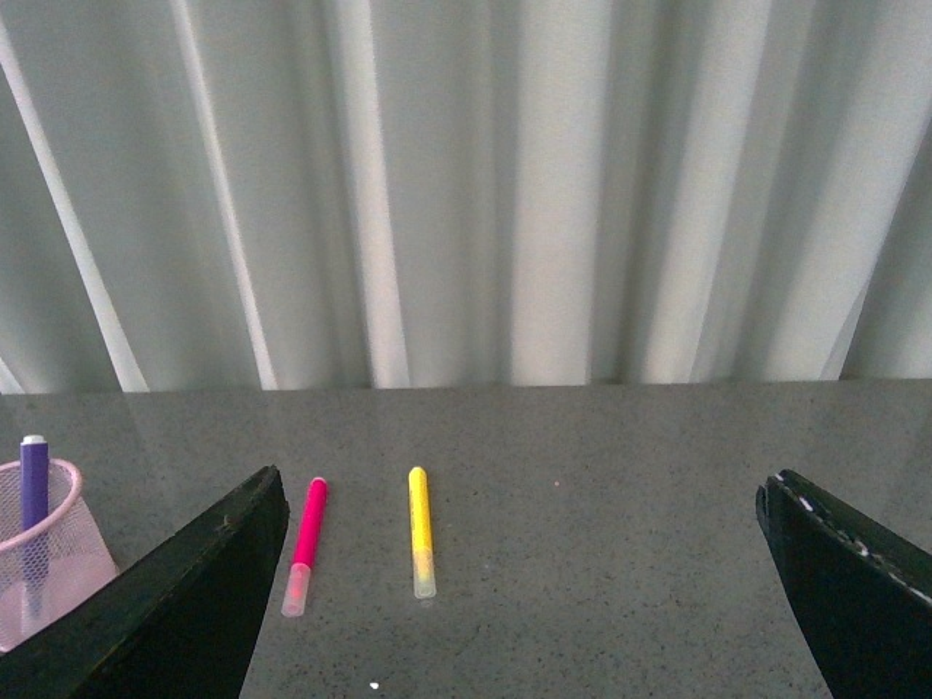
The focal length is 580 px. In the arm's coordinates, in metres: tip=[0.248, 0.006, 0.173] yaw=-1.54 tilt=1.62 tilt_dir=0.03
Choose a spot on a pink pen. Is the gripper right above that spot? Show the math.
Pink pen: at (302, 564)
Spot straight below the gripper: below the picture
Error right in the picture ≈ -0.138 m
Error up in the picture ≈ 0.233 m
Picture right, in the arm's axes = (cos(yaw), sin(yaw)) = (cos(-1.54), sin(-1.54)) = (0.031, -1.000)
Picture up, in the arm's axes = (-sin(yaw), cos(yaw)) = (1.000, 0.031)
Move = error right × picture right + error up × picture up = -0.138 × (0.031, -1.000) + 0.233 × (1.000, 0.031) = (0.229, 0.145) m
Target = tip + move = (0.248, 0.006) + (0.229, 0.145) = (0.477, 0.151) m
Length of the move = √(0.229² + 0.145²) = 0.271 m
Lined up (within 0.02 m)? 0.271 ≥ 0.02, so no
